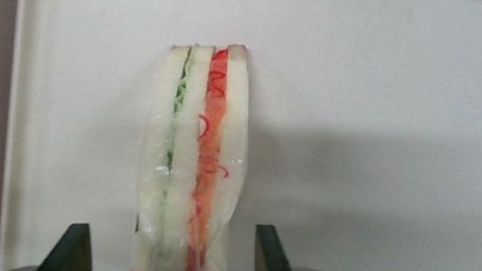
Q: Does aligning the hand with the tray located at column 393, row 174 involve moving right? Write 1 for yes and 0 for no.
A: 1
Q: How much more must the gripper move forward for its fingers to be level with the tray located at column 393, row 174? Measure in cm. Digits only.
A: 8.9
